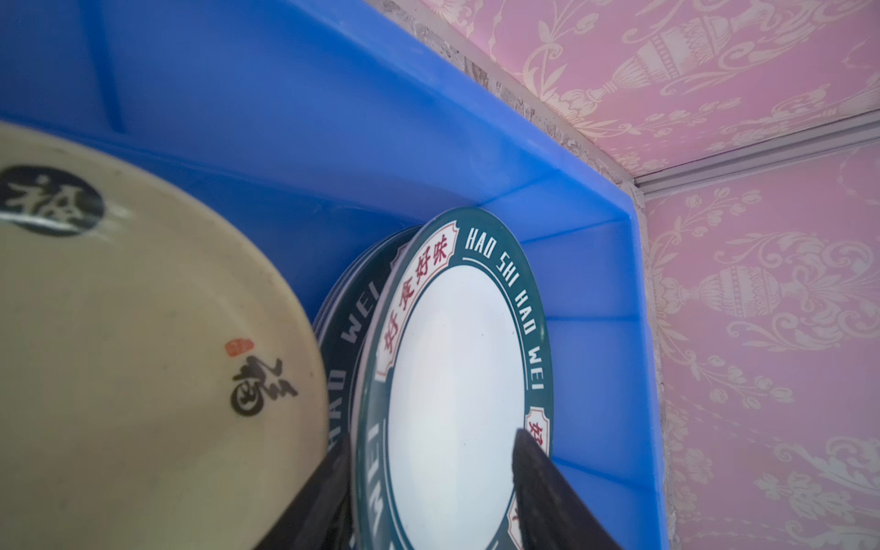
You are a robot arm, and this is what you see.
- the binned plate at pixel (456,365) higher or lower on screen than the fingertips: Higher.
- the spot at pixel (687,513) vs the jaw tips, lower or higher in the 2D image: Lower.
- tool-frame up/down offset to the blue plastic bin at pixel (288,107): 8.7cm up.
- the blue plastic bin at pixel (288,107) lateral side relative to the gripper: Left.
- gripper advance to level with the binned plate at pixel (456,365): 6.1cm.
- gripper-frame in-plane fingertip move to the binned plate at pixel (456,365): 1.2cm to the right; 2.5cm down.
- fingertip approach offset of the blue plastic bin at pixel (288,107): 4.6cm.
